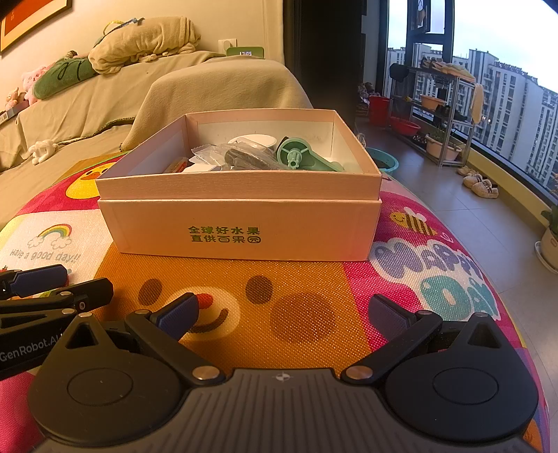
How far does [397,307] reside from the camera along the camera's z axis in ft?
0.341

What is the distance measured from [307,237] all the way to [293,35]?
2.390ft

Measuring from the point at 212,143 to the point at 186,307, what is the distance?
0.883 ft

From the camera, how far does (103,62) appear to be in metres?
0.692

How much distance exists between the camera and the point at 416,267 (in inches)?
7.02

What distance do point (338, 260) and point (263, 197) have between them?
0.237 ft

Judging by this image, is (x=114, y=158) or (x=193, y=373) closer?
(x=193, y=373)

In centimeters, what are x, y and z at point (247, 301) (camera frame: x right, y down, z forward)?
(-2.2, 4.1, 15.8)

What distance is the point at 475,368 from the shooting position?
0.156 feet

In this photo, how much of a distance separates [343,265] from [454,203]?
1.556 metres

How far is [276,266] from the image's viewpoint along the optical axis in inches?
7.18

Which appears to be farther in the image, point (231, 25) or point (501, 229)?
point (501, 229)

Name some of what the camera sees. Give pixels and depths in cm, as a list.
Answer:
- pink cardboard box (241, 226): 16.6 cm

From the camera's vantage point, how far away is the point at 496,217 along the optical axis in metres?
1.229

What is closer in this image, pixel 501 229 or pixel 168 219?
pixel 168 219

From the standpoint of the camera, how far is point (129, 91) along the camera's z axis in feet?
2.669

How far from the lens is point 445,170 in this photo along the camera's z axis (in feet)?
5.684

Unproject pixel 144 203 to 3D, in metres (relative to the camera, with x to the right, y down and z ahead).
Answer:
(-0.093, -0.021, 0.155)
